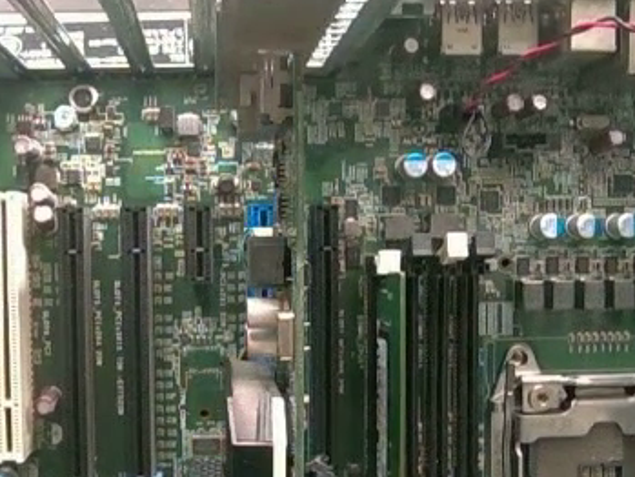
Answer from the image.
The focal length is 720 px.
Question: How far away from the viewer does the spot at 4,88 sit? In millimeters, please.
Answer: 226 millimeters.

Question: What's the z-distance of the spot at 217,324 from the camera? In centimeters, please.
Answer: Somewhere near 23.7 centimeters.

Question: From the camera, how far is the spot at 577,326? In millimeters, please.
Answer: Somewhere near 255 millimeters.

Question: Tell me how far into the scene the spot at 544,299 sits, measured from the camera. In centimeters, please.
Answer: It's about 24.8 centimeters away.

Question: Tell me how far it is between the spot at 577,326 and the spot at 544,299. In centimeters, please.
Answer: It's about 1.8 centimeters.

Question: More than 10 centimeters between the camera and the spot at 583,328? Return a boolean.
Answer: True

